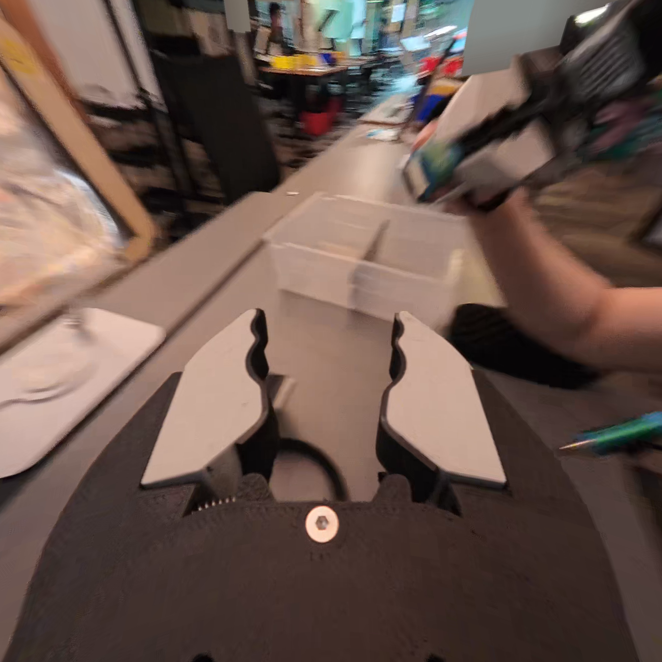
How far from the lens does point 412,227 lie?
1.747ft

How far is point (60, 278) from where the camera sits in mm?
270

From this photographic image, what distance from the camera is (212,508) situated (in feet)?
0.171

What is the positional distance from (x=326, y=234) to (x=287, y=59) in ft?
14.038

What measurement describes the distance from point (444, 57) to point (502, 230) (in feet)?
3.569

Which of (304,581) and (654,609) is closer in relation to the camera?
(304,581)

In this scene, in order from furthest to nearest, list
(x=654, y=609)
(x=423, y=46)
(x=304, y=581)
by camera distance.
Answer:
(x=423, y=46) > (x=654, y=609) > (x=304, y=581)

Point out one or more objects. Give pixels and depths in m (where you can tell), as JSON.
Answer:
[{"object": "clear plastic compartment box", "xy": [361, 250]}, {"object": "grey table", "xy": [322, 401], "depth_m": 0.347}]

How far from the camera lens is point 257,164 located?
1.023 m

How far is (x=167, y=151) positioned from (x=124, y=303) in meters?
1.721

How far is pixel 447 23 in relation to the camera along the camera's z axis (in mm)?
3714

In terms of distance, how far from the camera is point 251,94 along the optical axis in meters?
1.025

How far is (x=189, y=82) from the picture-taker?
0.755m

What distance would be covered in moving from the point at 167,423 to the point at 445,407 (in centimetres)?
7.5

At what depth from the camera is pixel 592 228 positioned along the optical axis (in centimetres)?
231.7

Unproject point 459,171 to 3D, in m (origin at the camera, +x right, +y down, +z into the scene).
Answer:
(0.066, -0.082, 0.143)

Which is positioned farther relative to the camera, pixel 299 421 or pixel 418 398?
pixel 299 421

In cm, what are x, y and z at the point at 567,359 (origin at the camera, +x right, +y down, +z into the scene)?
(32.0, 3.9, 37.6)
